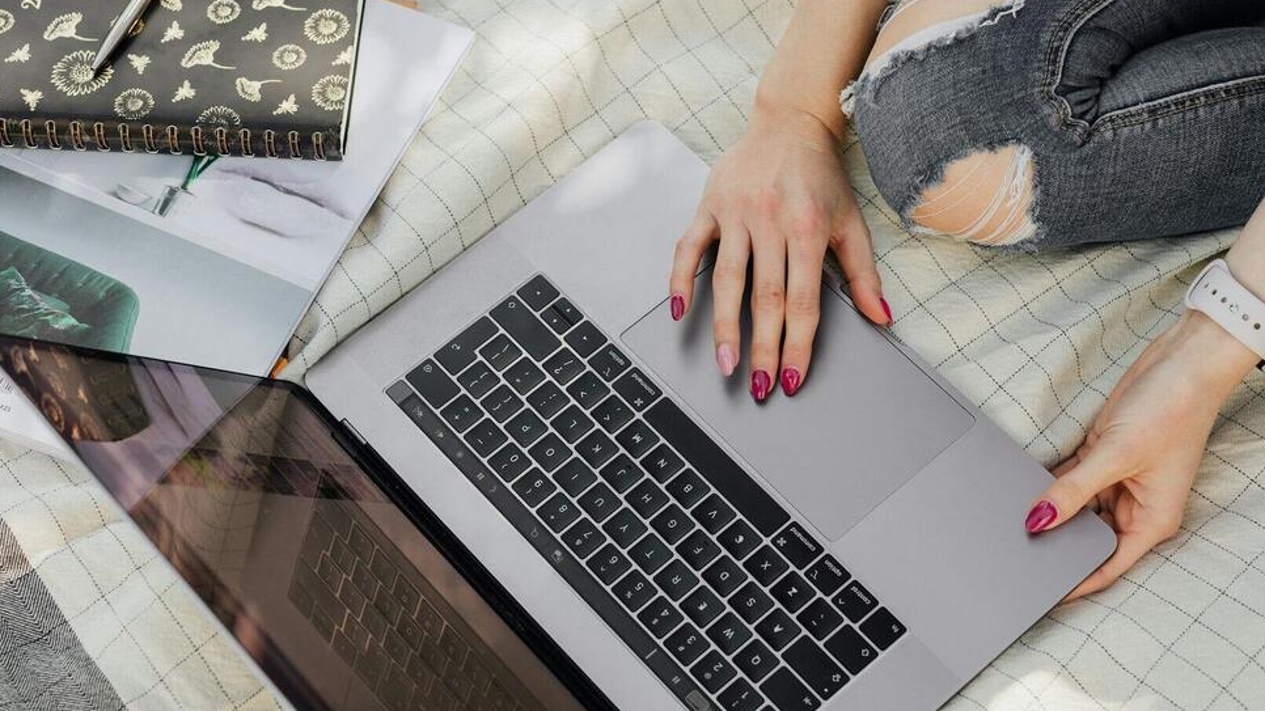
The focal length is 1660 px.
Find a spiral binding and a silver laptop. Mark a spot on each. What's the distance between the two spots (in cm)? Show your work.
Spiral binding: at (105, 136), depth ≈ 89.0 cm
Silver laptop: at (582, 549), depth ≈ 80.9 cm
Gap in the image plane ≈ 33.8 cm
Depth gap = 89.0 − 80.9 = 8.1 cm
Straight-line distance = √(gap in the image plane² + depth gap²) = √(33.8² + 8.1²) = 34.8 cm
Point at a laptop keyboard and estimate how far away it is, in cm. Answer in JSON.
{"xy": [646, 520], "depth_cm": 81.2}
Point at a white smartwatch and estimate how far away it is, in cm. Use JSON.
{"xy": [1244, 314], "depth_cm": 79.5}
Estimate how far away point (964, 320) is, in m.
0.884
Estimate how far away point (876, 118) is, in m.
0.876
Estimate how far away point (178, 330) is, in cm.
87.8
